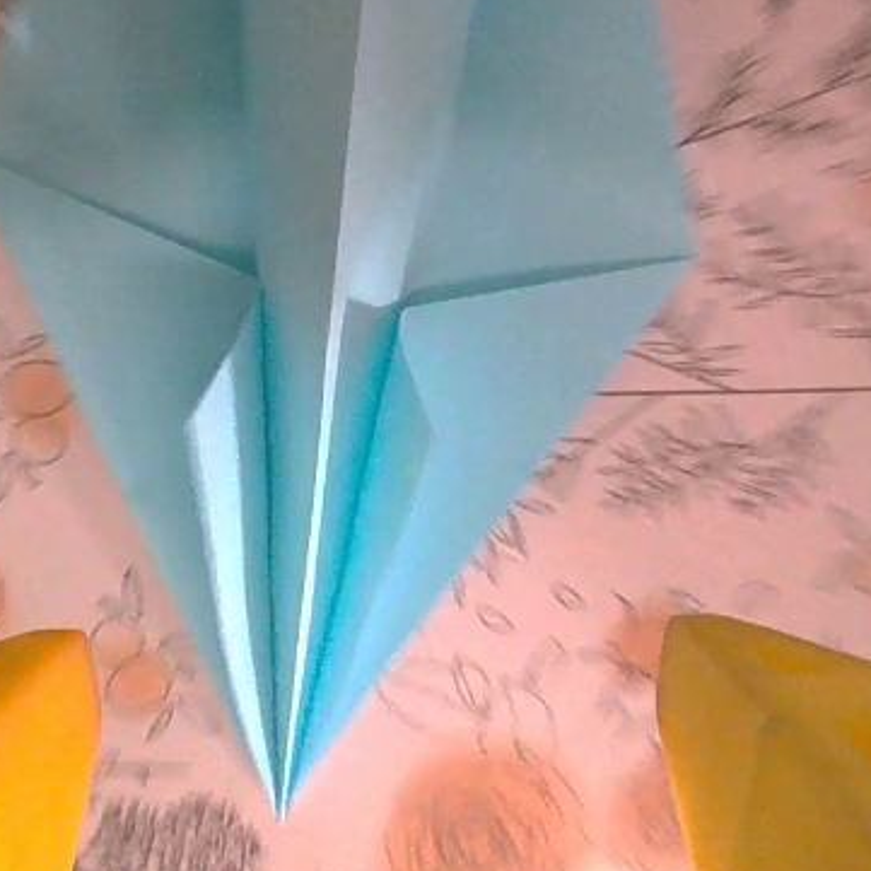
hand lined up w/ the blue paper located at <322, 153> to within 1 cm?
No
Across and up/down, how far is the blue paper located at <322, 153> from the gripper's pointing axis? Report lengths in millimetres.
left 8, up 31
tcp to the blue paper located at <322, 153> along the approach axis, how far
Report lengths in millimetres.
78
